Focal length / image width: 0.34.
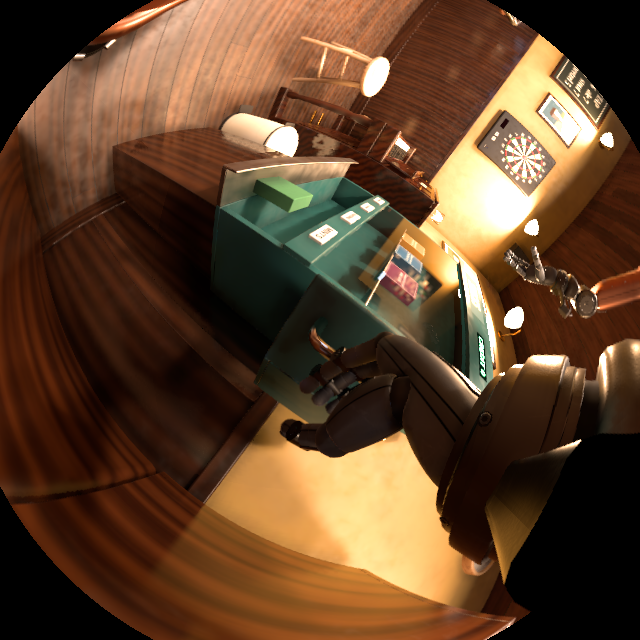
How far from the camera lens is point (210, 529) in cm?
15.6

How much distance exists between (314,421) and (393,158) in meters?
1.516

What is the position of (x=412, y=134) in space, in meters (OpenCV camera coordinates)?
(0.828, -1.660, 1.316)

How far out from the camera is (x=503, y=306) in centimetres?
161.5

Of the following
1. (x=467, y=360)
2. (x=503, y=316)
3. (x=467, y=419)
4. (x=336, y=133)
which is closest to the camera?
(x=467, y=419)

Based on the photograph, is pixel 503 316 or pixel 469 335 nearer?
pixel 469 335

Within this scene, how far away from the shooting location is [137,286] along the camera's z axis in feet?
1.311

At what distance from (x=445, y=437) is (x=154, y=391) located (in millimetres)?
460

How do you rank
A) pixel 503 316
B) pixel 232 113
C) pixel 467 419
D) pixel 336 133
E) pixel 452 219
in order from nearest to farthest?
1. pixel 467 419
2. pixel 232 113
3. pixel 336 133
4. pixel 503 316
5. pixel 452 219

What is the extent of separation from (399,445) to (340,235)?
1.703 ft

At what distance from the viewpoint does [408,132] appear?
1.319 m

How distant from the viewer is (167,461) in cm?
26.3

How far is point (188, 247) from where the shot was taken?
1.473ft

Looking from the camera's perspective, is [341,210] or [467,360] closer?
[467,360]

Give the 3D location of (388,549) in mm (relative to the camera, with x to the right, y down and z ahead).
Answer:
(166, 557, 294)

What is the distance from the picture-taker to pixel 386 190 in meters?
0.942

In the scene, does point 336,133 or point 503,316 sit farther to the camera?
point 503,316

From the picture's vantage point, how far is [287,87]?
0.754 metres

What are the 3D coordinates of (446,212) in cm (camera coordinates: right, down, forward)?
(120.5, -102.4, 165.1)

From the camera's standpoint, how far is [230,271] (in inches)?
15.32

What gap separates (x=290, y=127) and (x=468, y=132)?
163.4 cm

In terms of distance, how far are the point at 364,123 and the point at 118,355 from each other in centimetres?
130.9

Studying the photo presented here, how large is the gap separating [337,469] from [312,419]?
0.197 metres
